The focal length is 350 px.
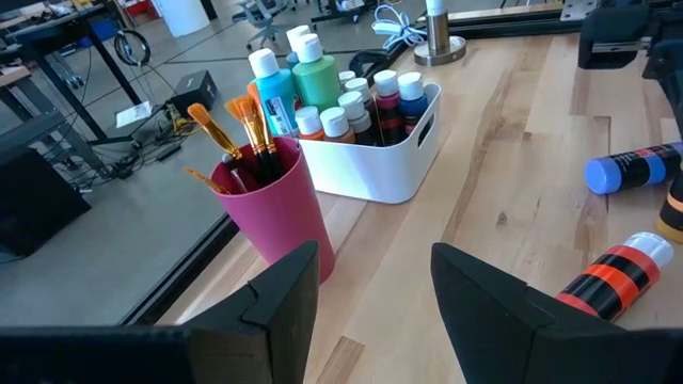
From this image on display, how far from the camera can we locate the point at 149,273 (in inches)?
64.59

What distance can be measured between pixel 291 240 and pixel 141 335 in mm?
246

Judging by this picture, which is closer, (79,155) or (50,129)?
(50,129)

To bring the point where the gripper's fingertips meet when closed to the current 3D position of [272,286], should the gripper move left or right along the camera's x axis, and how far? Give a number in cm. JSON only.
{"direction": "left", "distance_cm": 2.6}

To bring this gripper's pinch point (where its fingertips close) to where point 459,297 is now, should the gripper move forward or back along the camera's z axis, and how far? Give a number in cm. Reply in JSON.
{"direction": "back", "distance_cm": 2.4}

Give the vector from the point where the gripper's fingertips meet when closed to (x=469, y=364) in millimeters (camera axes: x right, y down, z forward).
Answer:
(19, 21, -28)

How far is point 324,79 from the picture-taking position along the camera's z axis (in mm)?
349

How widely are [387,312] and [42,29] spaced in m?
2.925

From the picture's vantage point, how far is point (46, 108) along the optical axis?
2.215 metres

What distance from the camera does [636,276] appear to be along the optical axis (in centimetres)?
21.4

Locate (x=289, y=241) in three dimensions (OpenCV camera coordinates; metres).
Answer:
(-0.044, 0.037, 0.279)

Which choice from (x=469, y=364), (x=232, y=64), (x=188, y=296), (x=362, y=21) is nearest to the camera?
(x=469, y=364)

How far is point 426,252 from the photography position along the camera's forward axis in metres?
0.292

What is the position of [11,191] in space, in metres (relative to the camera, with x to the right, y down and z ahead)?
(-1.856, -0.021, 1.906)

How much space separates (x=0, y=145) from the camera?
6.398 ft

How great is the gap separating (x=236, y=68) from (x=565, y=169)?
324.8cm

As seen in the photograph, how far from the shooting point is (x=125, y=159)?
251.2 centimetres

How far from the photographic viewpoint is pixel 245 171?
26.9 cm

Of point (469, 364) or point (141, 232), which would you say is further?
point (141, 232)

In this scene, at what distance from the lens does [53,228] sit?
6.868ft

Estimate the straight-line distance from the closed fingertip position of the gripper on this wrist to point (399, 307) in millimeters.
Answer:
173

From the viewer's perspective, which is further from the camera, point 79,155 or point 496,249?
point 79,155

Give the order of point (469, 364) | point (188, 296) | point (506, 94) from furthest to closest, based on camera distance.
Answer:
point (506, 94), point (188, 296), point (469, 364)

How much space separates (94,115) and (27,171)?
1.399 m

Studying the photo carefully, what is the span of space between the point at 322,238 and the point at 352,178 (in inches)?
3.10

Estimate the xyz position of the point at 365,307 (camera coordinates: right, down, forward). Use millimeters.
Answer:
(17, 89, 274)

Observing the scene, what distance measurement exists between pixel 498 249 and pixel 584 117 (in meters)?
0.178
